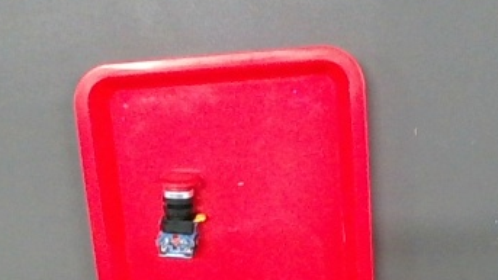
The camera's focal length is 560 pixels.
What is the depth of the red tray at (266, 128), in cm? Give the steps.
True span ≈ 26.5 cm
Edge pixels: (94, 232), (369, 217)
Apparent span = √((369 - 94)² + (232 - 217)²) = 275 px
Depth = focal length · true span / apparent span = 560 · 26.5 / 275 = 54.0 cm
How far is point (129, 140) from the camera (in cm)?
54.7
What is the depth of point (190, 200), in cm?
52.7
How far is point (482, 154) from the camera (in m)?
0.526
